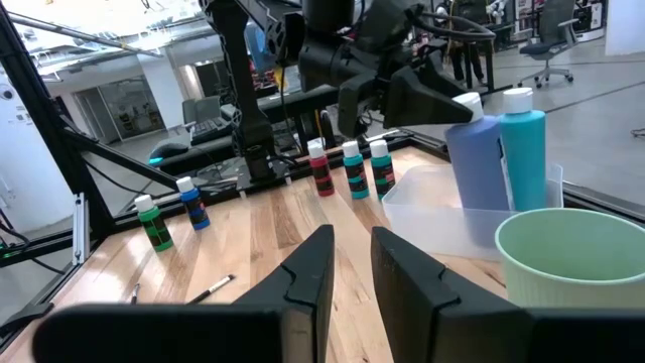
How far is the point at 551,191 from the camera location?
35.9 cm

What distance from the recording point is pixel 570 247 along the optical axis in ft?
0.774

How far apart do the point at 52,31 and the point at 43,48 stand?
28.2 centimetres

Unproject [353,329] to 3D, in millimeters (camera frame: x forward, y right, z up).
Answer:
(316, 29, -140)

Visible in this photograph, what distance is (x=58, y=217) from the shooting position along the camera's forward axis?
3.383m

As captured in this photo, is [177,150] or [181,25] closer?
[177,150]

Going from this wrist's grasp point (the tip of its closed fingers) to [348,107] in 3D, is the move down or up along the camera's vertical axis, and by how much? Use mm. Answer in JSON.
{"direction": "up", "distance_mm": 87}

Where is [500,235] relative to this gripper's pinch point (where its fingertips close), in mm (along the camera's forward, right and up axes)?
(118, 113, -17)

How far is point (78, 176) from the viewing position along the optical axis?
660 millimetres

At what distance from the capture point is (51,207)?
3337 mm

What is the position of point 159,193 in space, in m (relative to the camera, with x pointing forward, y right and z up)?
(0.802, -0.404, -0.021)

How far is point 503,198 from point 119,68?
522.0 centimetres

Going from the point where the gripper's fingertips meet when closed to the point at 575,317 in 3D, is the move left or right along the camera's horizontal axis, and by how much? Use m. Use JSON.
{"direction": "right", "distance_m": 0.017}

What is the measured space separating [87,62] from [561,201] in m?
5.357

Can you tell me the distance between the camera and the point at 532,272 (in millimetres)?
189

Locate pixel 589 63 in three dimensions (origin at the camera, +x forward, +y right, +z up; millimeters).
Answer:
(4940, 4051, 1855)

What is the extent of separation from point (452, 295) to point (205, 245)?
21.81 inches

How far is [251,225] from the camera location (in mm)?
591

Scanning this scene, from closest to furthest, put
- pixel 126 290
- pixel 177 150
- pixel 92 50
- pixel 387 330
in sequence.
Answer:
pixel 387 330
pixel 126 290
pixel 177 150
pixel 92 50

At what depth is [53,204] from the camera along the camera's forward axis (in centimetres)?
334.4

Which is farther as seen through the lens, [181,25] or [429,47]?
[181,25]

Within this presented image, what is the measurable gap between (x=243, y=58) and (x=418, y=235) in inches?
18.57

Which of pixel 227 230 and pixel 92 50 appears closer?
pixel 227 230

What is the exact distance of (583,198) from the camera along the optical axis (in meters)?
0.400

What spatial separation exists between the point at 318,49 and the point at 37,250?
0.751 meters

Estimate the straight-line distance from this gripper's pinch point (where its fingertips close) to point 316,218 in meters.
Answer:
0.452

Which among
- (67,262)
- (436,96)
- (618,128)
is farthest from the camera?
(618,128)
